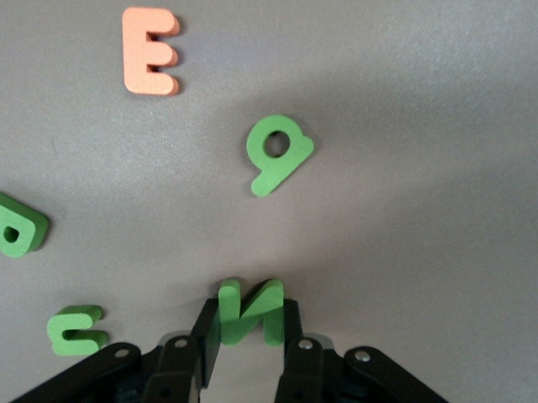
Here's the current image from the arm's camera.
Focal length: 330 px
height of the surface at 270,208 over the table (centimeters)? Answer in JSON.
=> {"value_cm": 0.0}
